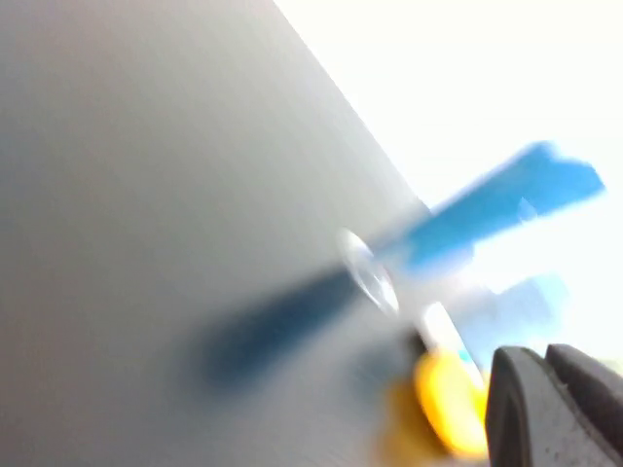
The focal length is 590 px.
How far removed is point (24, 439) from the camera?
12.2cm

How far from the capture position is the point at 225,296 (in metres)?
0.211

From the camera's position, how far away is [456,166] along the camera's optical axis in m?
0.668

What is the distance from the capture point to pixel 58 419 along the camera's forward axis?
5.14 inches

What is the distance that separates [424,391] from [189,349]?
0.508 ft

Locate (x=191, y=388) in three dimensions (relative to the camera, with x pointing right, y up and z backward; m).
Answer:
(-0.035, -0.043, -0.169)

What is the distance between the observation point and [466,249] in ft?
1.015

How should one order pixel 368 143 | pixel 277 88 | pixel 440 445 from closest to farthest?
pixel 440 445, pixel 277 88, pixel 368 143

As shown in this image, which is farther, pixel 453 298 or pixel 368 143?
pixel 368 143

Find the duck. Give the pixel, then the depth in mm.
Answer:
(450, 404), 288 mm

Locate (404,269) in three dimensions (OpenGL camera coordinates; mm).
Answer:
(51, -17, -333)

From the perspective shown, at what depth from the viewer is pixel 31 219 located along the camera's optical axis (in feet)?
0.498

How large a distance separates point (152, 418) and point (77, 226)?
2.23 inches

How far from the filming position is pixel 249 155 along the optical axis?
30.7 centimetres

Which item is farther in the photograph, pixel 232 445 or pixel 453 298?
pixel 453 298

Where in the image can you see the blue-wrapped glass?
[487, 209]

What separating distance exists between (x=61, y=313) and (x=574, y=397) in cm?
11.5

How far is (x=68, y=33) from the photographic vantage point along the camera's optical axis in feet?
0.719

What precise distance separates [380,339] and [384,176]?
0.278 m
